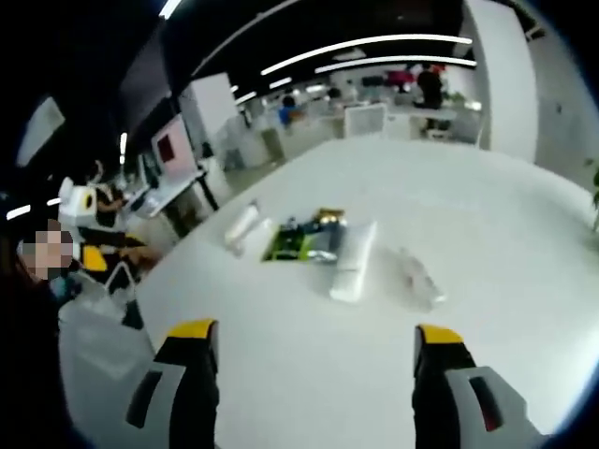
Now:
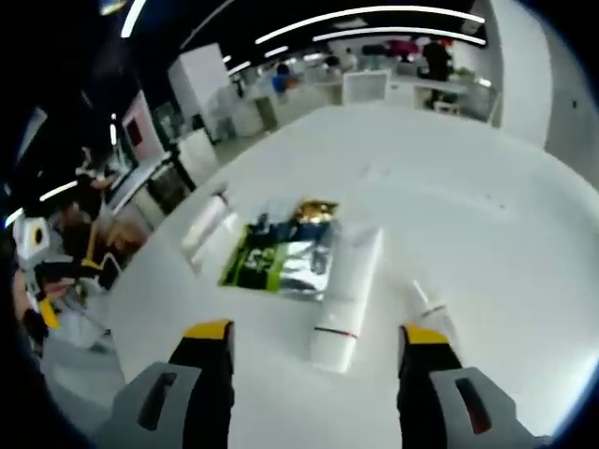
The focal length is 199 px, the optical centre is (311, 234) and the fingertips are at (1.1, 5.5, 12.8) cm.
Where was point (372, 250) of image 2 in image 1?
[369, 233]
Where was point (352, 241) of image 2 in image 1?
[356, 230]
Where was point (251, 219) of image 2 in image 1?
[281, 221]
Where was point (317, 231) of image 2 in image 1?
[334, 226]
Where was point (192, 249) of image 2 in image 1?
[236, 240]
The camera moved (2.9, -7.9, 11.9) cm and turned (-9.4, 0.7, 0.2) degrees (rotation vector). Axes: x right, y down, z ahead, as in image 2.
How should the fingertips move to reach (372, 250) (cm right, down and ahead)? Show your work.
Same point in image 1: (369, 233)
Lens distortion: small
Without the rotation = (369, 233) rotated by (9.4, -0.7, -0.2) degrees = (367, 200)
Parallax in y = 200 − 250 = -50 px
Pixels from centre = 200 − 234 = -34 px
Depth = (focal length × move down − pixels from centre × move ahead) ÷ parallax = (199 × (-7.9) − (-34) × 11.9) ÷ (-50) = (-1572.1 − (-404.6)) ÷ (-50) = -1167.5 ÷ (-50) = 23.4 cm
Right of the camera ≈ 7.5 cm
Down from the camera ≈ 1.9 cm
Offset = (right, down, depth) − fingertips = (7.5, 1.9, 23.4) − (1.1, 5.5, 12.8) = (6.4, -3.6, 10.6) cm
Between the fingers? no
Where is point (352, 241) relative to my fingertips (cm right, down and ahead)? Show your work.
Same point in image 1: (356, 230)
Lens distortion: small
Without the rotation = (356, 230) rotated by (9.4, -0.7, -0.2) degrees = (354, 197)
Parallax in y = 197 − 241 = -44 px
Pixels from centre = 197 − 234 = -37 px
Depth = (focal length × move down − pixels from centre × move ahead) ÷ parallax = (199 × (-7.9) − (-37) × 11.9) ÷ (-44) = (-1572.1 − (-440.3)) ÷ (-44) = -1131.8 ÷ (-44) = 25.7 cm
Right of the camera = (x − centre x) × depth ÷ focal length = (352 − 311) × 25.7 ÷ 199 = 5.3 cm
Down from the camera = (y − centre y) × depth ÷ focal length = (241 − 234) × 25.7 ÷ 199 = 0.9 cm
Offset = (right, down, depth) − fingertips = (5.3, 0.9, 25.7) − (1.1, 5.5, 12.8) = (4.2, -4.6, 12.9) cm
Between the fingers? no
